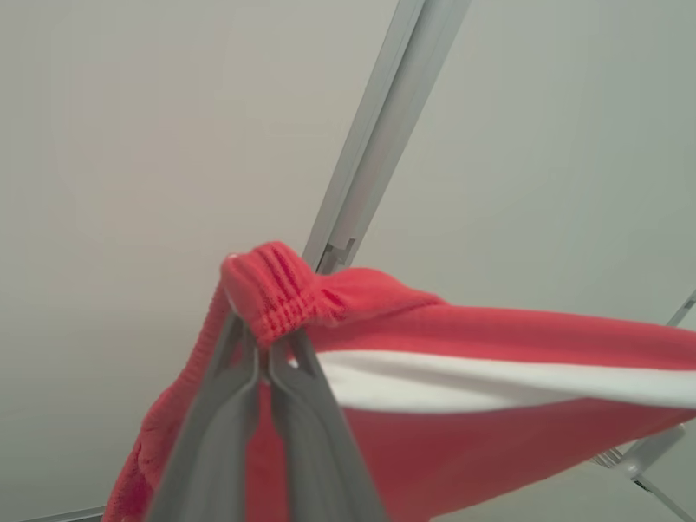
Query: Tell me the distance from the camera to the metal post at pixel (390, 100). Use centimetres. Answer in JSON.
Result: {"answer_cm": 43.6}
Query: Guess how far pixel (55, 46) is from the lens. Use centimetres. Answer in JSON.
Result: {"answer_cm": 25.5}
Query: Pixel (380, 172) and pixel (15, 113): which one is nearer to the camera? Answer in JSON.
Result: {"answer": "pixel (15, 113)"}
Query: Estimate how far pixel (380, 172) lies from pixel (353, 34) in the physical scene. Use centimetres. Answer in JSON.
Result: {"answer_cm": 14.0}
